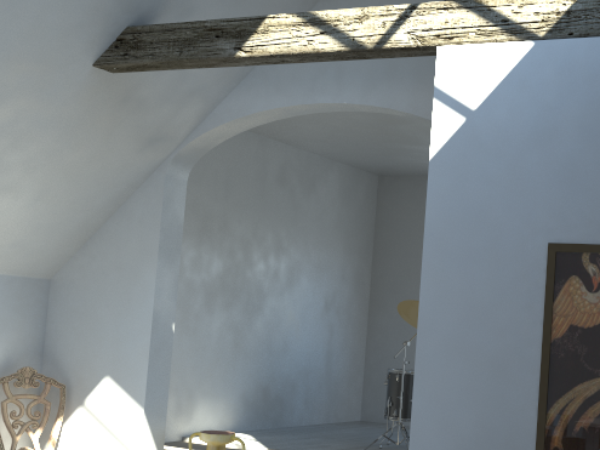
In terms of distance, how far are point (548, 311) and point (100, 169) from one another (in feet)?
12.4

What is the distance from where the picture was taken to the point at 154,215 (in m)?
8.02

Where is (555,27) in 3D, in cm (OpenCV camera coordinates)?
(126, -97, 522)

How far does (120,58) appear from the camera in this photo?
6.68 m

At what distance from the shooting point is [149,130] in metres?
7.64

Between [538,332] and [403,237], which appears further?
[403,237]

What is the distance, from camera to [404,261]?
12660 mm

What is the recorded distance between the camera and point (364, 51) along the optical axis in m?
5.82

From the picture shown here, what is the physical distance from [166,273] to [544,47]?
12.4 ft

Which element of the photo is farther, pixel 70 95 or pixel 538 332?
pixel 70 95

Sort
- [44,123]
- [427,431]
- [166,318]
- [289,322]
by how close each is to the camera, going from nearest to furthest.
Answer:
1. [427,431]
2. [44,123]
3. [166,318]
4. [289,322]

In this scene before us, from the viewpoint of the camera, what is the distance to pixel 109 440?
26.2ft

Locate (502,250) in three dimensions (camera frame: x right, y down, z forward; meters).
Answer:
(0.99, 0.12, 5.21)

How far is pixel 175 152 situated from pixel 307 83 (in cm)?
118

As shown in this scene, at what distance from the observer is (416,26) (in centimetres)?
563

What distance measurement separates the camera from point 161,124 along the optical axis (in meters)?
7.66

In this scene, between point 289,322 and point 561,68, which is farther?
point 289,322

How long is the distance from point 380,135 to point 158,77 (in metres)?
3.46

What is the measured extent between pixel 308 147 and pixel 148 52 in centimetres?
487

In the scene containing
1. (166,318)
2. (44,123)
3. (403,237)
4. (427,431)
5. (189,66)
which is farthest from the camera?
(403,237)

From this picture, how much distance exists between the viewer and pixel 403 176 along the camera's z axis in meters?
12.8

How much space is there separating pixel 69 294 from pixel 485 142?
4.15 m

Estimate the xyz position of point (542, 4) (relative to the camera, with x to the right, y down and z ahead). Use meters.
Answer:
(1.20, -1.09, 5.26)
